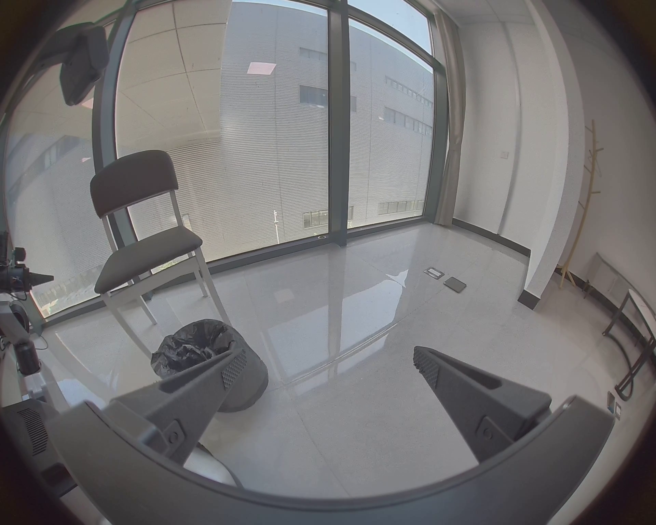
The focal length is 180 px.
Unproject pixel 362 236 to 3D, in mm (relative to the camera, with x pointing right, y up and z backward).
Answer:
(324, 243, -1639)

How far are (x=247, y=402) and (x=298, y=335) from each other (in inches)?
13.72

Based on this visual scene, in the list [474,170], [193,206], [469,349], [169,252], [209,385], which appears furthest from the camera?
[474,170]

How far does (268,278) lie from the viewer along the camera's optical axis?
1.066 metres

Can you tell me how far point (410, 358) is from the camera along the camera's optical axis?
1.980 ft

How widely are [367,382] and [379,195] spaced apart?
1.597 meters

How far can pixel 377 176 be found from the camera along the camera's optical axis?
5.066ft

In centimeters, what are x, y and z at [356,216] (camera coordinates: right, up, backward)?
(27.1, 42.9, -161.4)

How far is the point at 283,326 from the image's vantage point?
0.754m

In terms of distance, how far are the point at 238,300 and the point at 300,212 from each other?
79.2 cm

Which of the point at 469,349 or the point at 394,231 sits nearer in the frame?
the point at 469,349

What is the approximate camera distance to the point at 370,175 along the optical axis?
4.907ft

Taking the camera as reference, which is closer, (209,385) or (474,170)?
(209,385)

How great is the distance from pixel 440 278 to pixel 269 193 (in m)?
1.302

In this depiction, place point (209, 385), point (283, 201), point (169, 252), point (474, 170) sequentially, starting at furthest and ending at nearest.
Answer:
point (474, 170)
point (283, 201)
point (169, 252)
point (209, 385)

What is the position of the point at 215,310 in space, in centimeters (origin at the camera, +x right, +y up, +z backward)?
(-58.9, -25.3, -81.6)

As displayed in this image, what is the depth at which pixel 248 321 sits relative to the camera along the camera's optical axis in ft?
2.521

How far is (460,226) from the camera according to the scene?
2.027 metres

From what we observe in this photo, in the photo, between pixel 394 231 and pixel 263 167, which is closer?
pixel 263 167

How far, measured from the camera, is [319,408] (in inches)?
18.17

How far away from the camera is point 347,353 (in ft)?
2.096

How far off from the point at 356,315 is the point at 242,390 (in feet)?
1.866

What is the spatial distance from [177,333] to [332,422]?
0.534 meters
